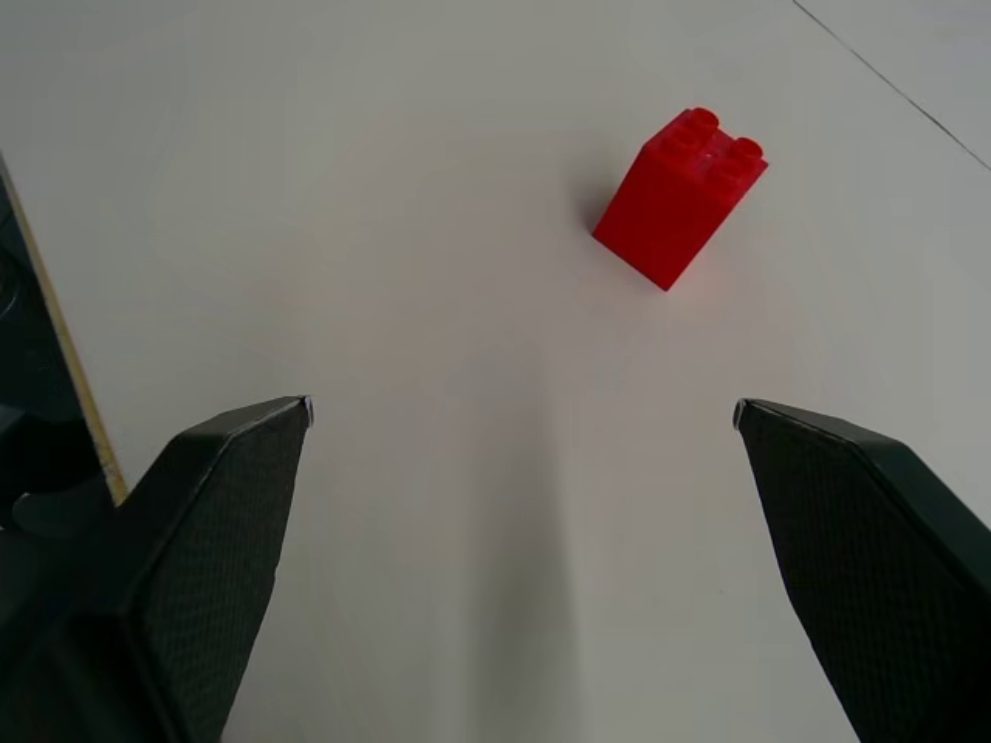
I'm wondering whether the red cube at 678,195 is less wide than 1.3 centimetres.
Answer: no
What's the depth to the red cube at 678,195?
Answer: 179 millimetres
